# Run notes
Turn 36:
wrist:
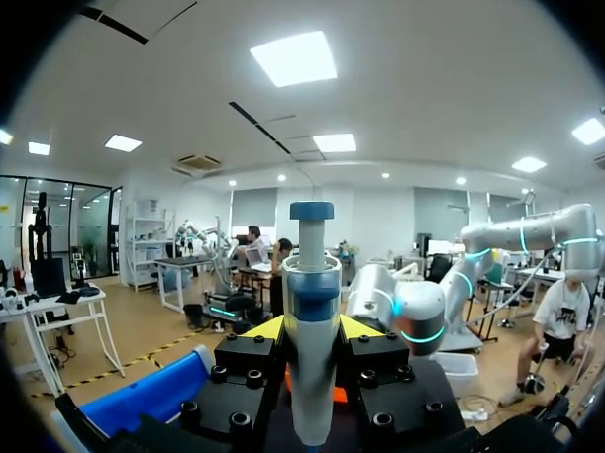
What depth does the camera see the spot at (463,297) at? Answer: 1.3 ft
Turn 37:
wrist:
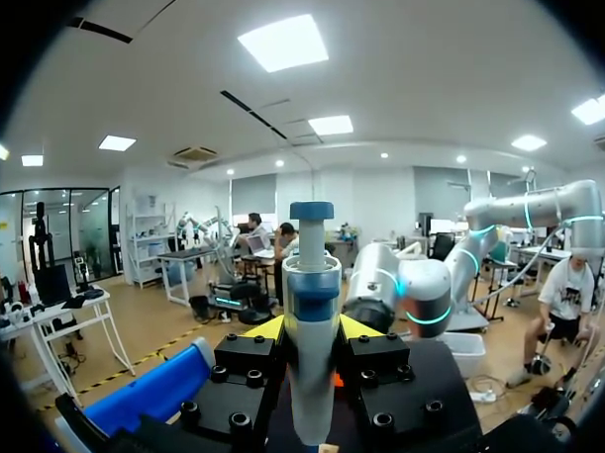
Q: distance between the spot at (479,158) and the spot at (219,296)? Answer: 18.4 ft
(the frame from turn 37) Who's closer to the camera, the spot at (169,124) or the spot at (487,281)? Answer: the spot at (169,124)
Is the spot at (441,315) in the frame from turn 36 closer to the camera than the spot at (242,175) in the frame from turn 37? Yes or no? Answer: yes
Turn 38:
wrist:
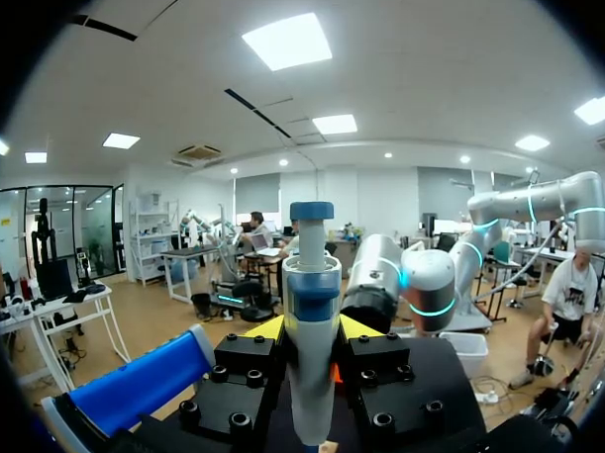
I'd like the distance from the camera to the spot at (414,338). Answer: 2.0 ft
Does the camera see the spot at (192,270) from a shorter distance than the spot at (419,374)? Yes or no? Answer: no
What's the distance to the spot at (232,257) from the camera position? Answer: 9.5 ft
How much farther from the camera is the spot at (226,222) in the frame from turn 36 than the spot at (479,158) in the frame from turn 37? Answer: 10.2 ft
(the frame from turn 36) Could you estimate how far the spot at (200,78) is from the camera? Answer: 4.7 ft
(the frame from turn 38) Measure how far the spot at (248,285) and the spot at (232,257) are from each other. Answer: 3.5 ft
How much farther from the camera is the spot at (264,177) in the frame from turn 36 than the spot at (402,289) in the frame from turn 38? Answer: 15.0 ft
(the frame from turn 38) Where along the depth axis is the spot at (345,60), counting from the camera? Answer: 4.8 ft
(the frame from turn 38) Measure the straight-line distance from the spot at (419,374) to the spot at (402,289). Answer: 1.1 ft
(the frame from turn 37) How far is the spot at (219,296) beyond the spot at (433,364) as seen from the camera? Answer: 7.1 ft
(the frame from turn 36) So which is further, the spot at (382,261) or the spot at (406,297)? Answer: the spot at (382,261)
